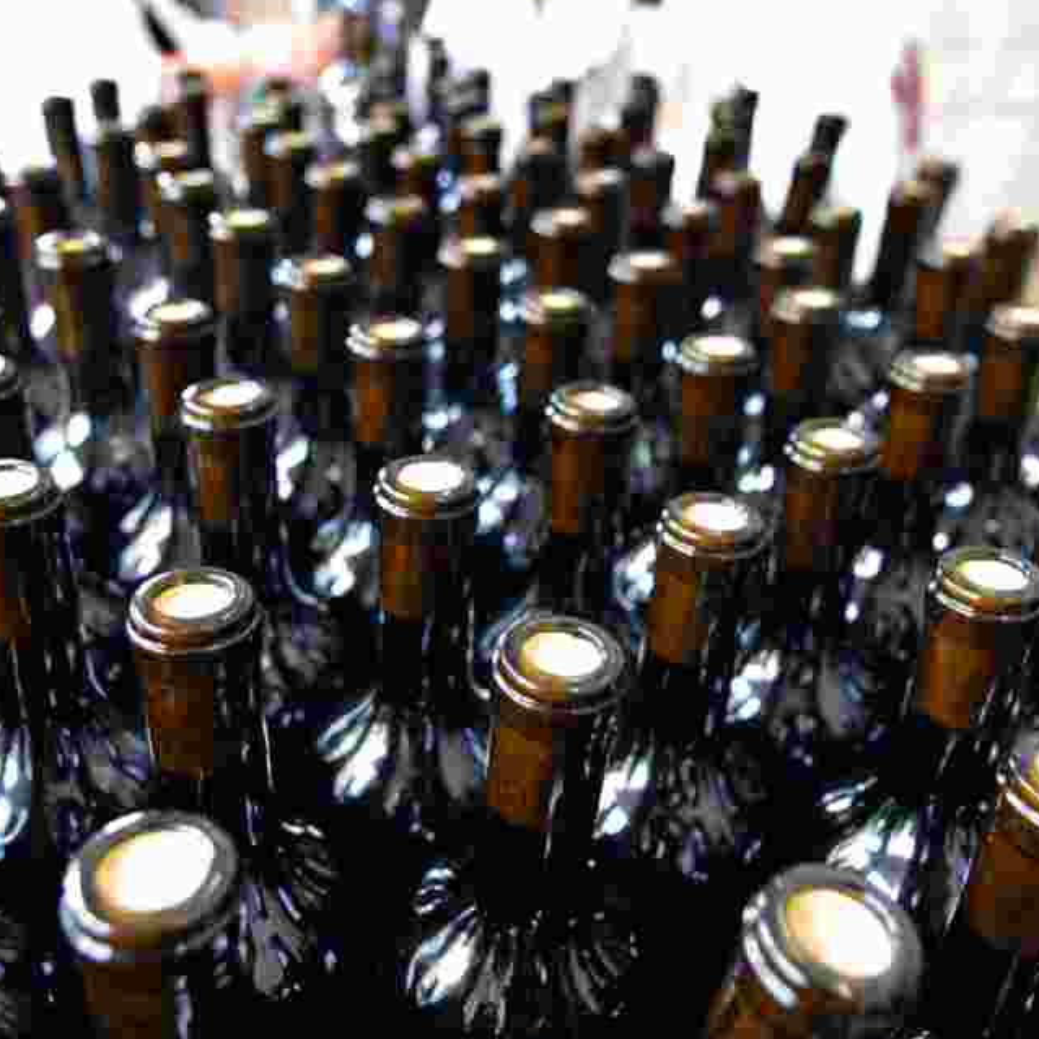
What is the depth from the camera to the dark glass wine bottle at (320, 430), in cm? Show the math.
Edge pixels: (320, 255), (318, 563)
Real size across the line of sight ≈ 18.9 cm
Apparent size = √((320 − 318)² + (563 − 255)²) = 308 px
Focal length ≈ 1100 px
Distance from the camera = focal length × real size ÷ apparent size = 1100 × 18.9 ÷ 308 = 67.5 cm
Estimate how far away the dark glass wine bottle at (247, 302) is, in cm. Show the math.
Edge pixels: (242, 208), (245, 374)
Real size across the line of sight ≈ 10.9 cm
Apparent size = √((245 − 242)² + (374 − 208)²) = 166 px
Distance from the camera = focal length × real size ÷ apparent size = 1100 × 10.9 ÷ 166 = 72.2 cm
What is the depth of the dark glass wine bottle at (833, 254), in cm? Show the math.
Edge pixels: (842, 206), (827, 288)
Real size across the line of sight ≈ 6.2 cm
Apparent size = √((842 − 827)² + (288 − 206)²) = 83 px
Distance from the camera = focal length × real size ÷ apparent size = 1100 × 6.2 ÷ 83 = 82.2 cm
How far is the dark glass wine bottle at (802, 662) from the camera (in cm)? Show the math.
Edge pixels: (861, 427), (771, 844)
Real size across the line of sight ≈ 20.5 cm
Apparent size = √((861 − 771)² + (844 − 427)²) = 427 px
Distance from the camera = focal length × real size ÷ apparent size = 1100 × 20.5 ÷ 427 = 52.8 cm
